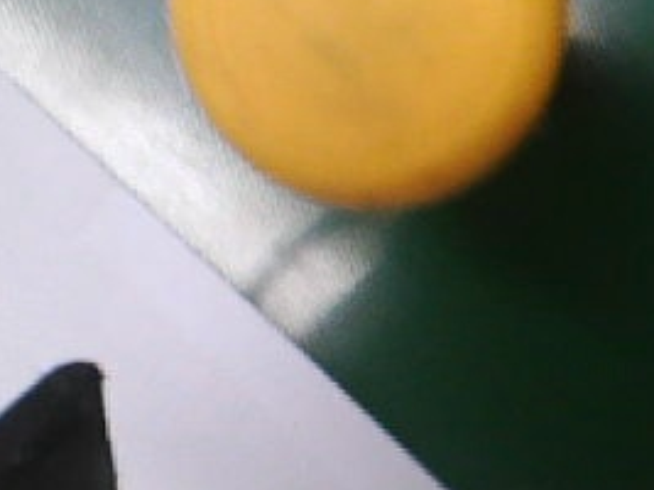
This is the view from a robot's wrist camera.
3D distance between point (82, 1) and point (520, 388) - 9.1 cm
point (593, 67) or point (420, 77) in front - Point (420, 77)
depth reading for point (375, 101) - 9.6 cm
